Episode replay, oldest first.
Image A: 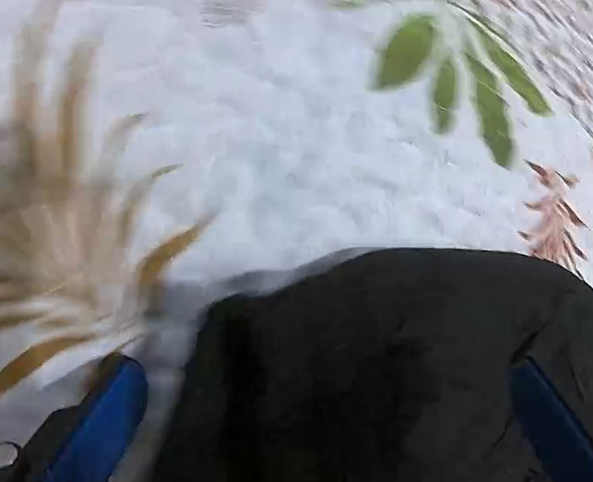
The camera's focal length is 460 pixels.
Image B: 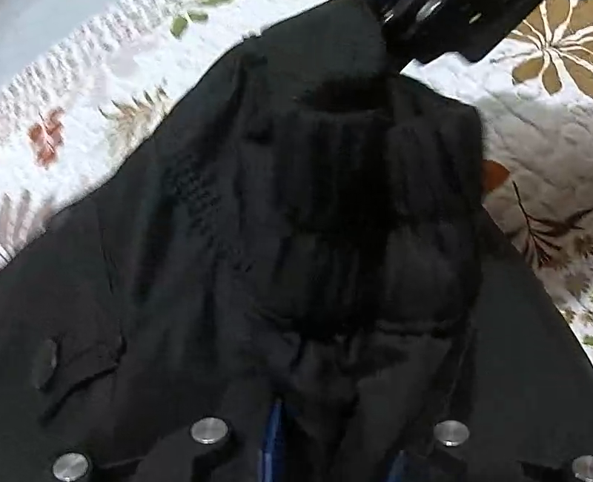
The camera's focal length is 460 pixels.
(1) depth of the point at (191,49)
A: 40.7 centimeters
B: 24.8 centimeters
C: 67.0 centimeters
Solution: A: 40.7 centimeters
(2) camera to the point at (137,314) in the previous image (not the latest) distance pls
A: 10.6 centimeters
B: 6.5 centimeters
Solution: A: 10.6 centimeters
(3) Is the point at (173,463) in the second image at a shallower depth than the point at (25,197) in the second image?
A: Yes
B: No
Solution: A: Yes
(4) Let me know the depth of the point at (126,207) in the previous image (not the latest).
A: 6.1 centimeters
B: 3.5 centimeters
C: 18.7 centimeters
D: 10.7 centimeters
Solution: D: 10.7 centimeters
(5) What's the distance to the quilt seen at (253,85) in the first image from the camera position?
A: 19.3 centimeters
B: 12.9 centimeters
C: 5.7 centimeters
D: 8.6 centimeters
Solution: B: 12.9 centimeters
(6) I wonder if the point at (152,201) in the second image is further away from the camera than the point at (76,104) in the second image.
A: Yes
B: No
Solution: B: No
